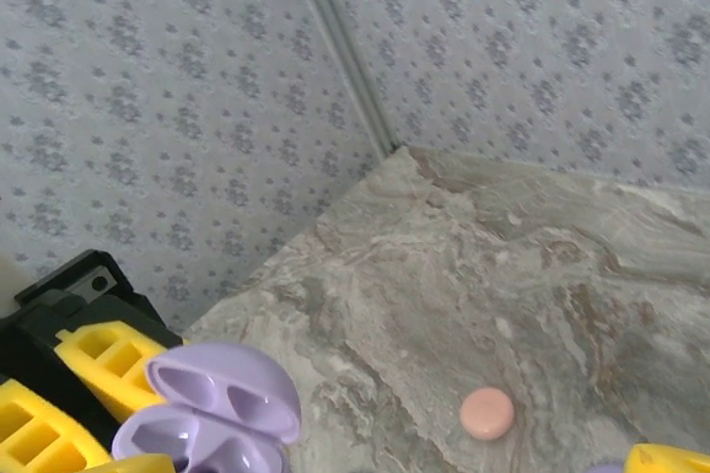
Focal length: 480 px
Q: Any pink disc in view? Return a boolean.
A: true
